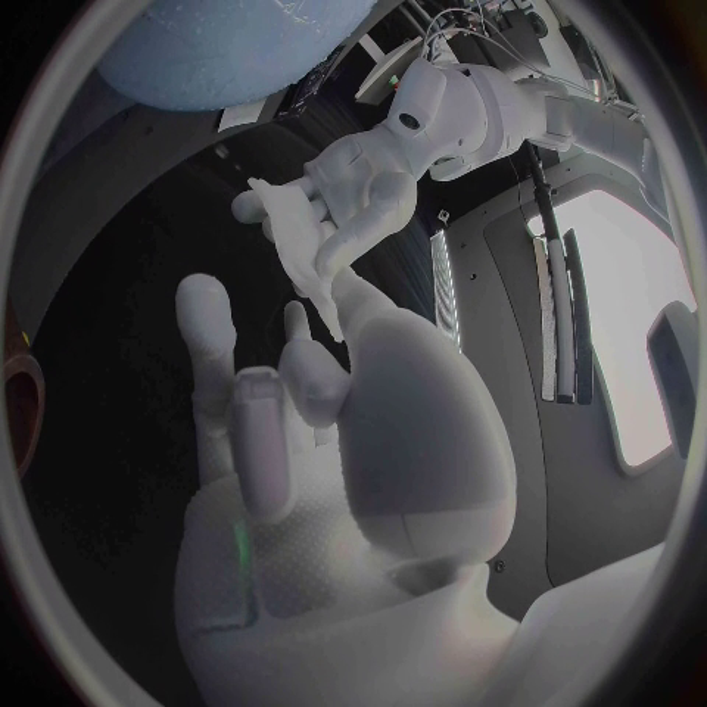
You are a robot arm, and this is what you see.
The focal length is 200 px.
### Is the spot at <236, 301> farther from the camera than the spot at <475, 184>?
no

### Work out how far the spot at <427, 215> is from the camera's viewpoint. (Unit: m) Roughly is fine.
2.5

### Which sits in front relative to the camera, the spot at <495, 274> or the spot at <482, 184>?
spot at <495, 274>

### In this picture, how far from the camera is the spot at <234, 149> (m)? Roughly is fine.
0.6

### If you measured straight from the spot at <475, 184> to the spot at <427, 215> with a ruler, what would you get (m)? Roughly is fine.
0.8

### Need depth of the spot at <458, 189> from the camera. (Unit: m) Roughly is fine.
2.1

